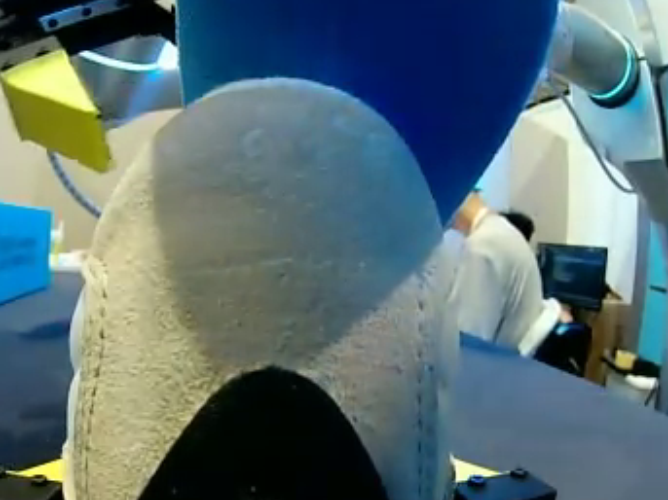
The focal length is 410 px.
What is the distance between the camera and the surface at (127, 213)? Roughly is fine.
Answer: In camera coordinates, the surface at (127, 213) has a depth of 0.06 m.
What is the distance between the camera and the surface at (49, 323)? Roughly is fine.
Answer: In camera coordinates, the surface at (49, 323) has a depth of 0.36 m.
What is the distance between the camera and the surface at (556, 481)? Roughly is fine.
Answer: In camera coordinates, the surface at (556, 481) has a depth of 0.16 m.
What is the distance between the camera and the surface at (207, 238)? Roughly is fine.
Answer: In camera coordinates, the surface at (207, 238) has a depth of 0.06 m.
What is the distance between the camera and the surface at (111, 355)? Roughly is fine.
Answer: In camera coordinates, the surface at (111, 355) has a depth of 0.06 m.
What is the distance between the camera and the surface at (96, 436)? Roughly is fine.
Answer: In camera coordinates, the surface at (96, 436) has a depth of 0.05 m.
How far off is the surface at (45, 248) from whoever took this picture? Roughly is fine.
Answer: Looking through the camera, the surface at (45, 248) is about 0.58 m away.
